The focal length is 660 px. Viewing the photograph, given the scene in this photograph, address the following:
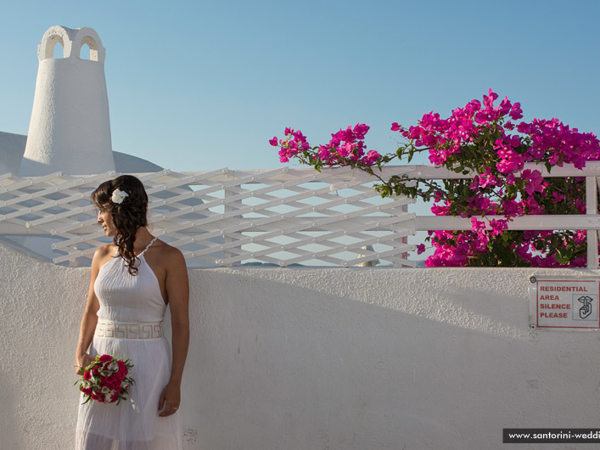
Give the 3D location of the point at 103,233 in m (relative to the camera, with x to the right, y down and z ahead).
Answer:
(-1.29, 0.06, 4.35)

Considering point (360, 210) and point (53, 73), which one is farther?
point (53, 73)

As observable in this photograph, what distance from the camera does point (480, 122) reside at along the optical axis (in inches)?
154

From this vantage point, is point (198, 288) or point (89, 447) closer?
point (89, 447)

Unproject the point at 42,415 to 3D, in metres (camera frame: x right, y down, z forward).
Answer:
(-1.69, 1.26, 4.37)

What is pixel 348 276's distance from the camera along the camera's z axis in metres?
4.00

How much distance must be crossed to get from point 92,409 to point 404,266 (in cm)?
194

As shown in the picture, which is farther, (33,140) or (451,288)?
(33,140)

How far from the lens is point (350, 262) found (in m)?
4.06

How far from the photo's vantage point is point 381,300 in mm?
3949

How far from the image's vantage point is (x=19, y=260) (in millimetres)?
4436

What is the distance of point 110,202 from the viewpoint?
3.32m

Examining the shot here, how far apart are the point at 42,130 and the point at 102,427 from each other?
22.5 ft

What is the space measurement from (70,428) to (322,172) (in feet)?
7.66

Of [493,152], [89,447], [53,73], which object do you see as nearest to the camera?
[89,447]

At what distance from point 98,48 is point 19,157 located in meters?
3.68

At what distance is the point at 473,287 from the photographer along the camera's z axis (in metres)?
3.86

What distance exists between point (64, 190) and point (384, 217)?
2.15 m

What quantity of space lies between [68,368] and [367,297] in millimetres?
2003

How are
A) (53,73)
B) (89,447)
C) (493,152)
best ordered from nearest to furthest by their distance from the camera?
(89,447) → (493,152) → (53,73)

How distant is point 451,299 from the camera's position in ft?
12.7

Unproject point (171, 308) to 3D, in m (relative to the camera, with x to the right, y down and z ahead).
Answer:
(-0.65, 0.43, 3.39)

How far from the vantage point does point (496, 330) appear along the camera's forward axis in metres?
3.82
